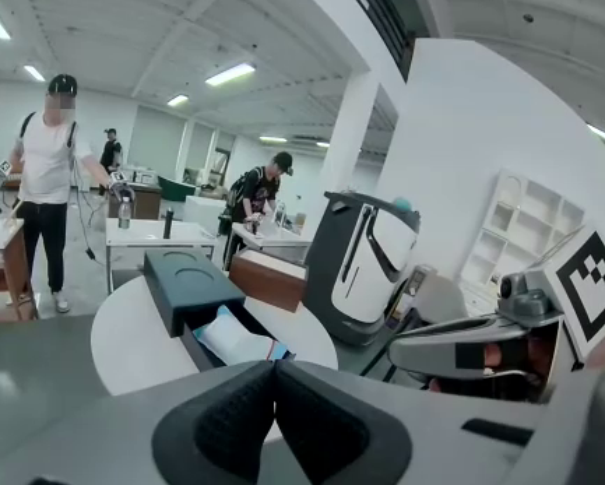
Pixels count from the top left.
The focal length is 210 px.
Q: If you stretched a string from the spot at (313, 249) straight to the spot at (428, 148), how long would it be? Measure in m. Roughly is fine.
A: 2.2 m
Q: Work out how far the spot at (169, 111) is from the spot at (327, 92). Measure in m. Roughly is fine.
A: 4.4 m
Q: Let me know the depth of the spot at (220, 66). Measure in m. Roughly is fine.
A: 2.8 m
